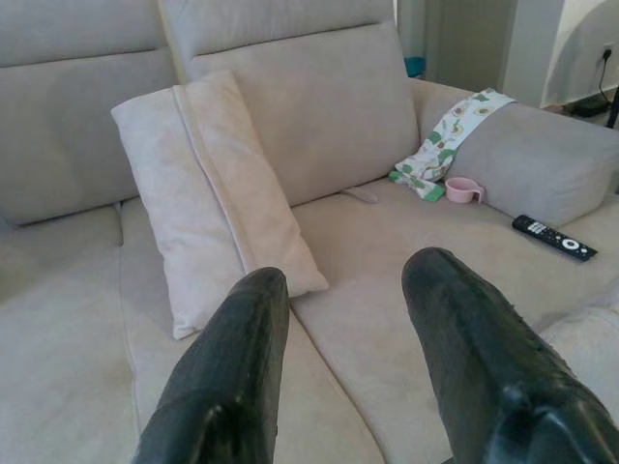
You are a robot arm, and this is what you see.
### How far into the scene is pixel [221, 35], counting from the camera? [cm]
The depth is 88.5cm.

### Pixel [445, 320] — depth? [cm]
7.8cm, roughly.

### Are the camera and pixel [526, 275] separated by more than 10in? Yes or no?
Yes

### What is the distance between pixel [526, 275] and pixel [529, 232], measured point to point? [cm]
Just about 13.4cm.

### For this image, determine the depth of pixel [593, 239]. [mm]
Pixel [593, 239] sits about 844mm away.

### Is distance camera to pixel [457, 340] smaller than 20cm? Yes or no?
Yes

